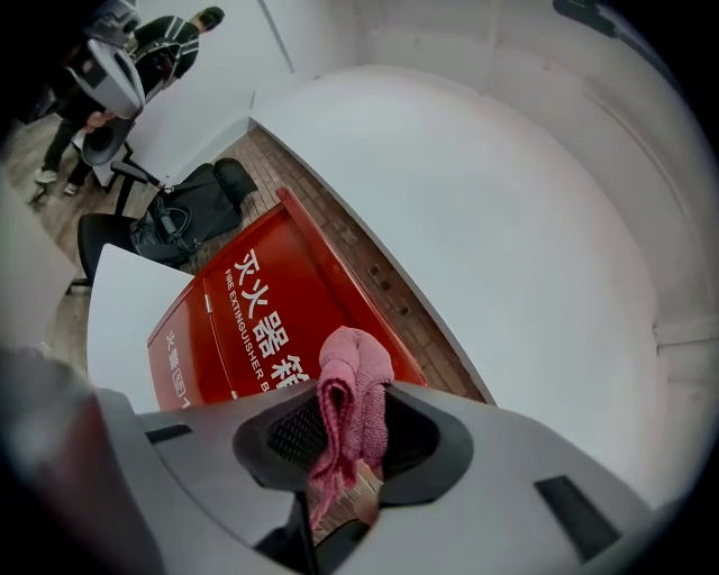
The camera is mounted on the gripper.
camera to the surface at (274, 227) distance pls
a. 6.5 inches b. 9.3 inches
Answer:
b
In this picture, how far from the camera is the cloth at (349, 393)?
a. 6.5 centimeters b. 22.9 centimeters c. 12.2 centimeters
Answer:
a
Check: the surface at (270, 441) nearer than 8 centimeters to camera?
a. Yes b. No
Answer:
a
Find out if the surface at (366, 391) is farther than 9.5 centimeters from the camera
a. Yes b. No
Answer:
b
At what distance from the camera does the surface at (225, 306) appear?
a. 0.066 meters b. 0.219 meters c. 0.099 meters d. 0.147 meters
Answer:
b
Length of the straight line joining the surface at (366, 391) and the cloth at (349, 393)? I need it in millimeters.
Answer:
9 millimeters.
